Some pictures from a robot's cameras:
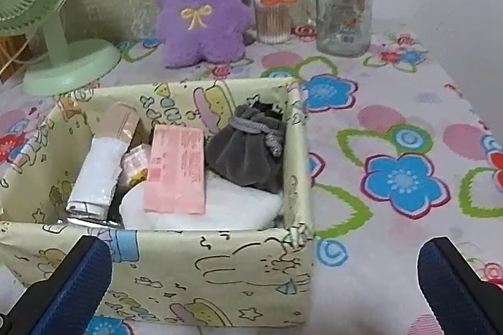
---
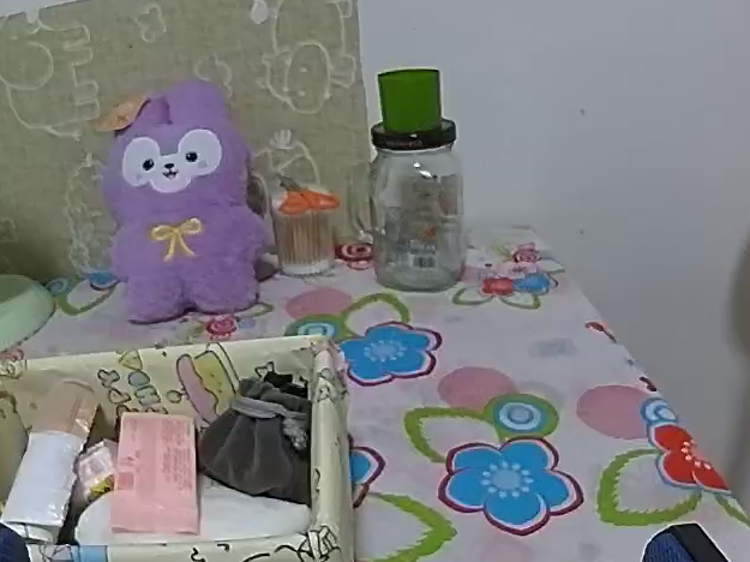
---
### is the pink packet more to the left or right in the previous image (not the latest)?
Left.

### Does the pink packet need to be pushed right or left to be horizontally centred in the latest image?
Right.

